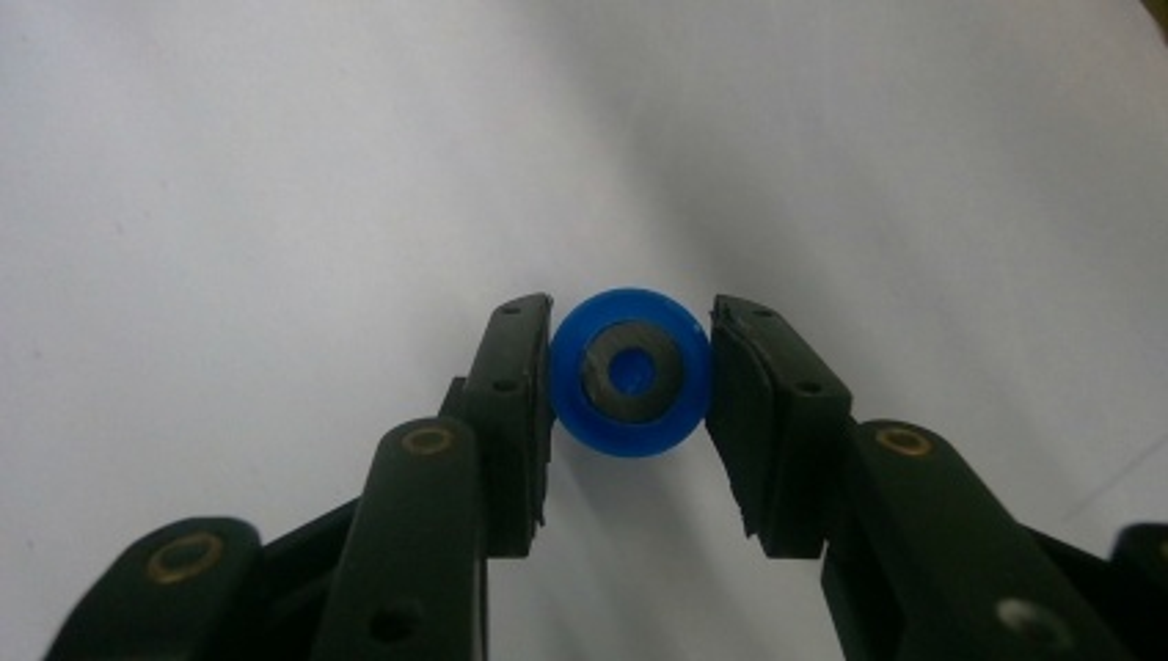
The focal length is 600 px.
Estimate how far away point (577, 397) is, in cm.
9.1
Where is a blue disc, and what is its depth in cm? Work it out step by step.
Position in the image: (629, 345)
Edge pixels: (630, 290), (630, 455)
Size in pixels = 455 - 290 = 165 px
True size ≈ 2.5 cm
Depth = focal length · true size / size in pixels = 600 · 2.5 / 165 = 9.1 cm
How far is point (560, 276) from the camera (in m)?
0.133
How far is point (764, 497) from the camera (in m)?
0.078
